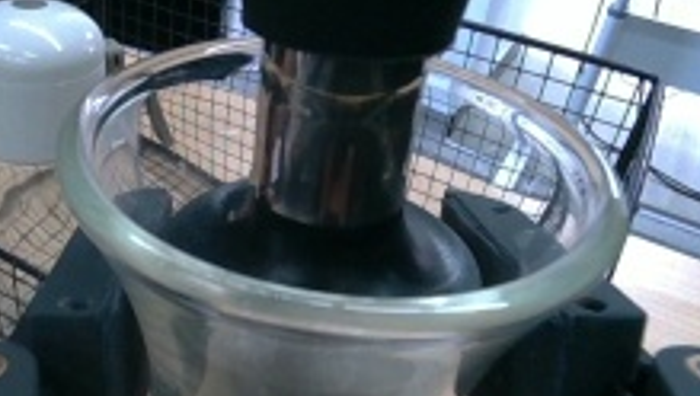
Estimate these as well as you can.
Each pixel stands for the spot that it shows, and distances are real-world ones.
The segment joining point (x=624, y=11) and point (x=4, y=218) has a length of 174.3 cm.
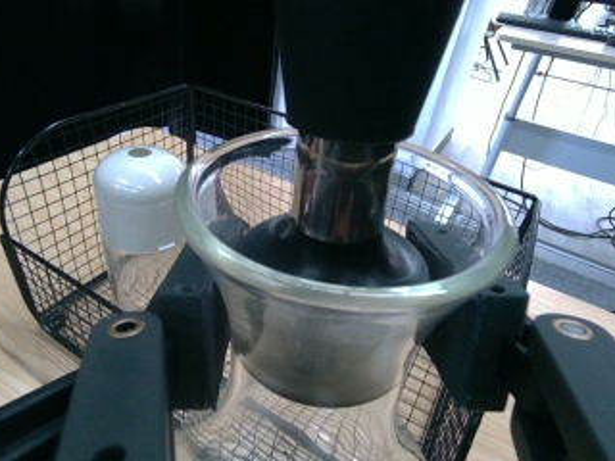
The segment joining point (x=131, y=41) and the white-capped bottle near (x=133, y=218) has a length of 140.2 cm.
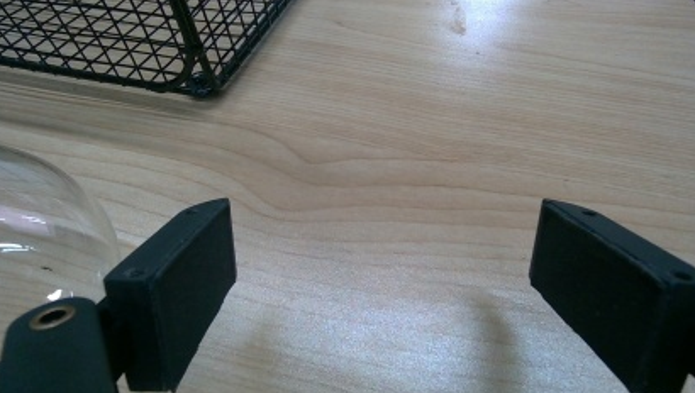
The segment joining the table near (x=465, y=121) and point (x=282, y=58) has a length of 10.2 cm.
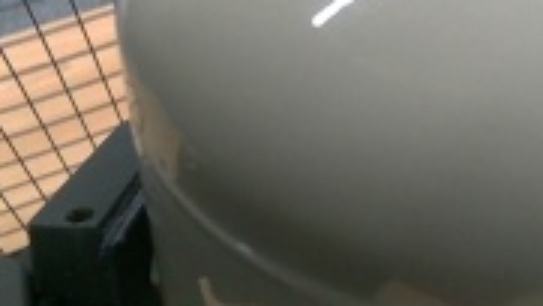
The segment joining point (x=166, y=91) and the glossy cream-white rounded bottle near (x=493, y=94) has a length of 2.6 cm.
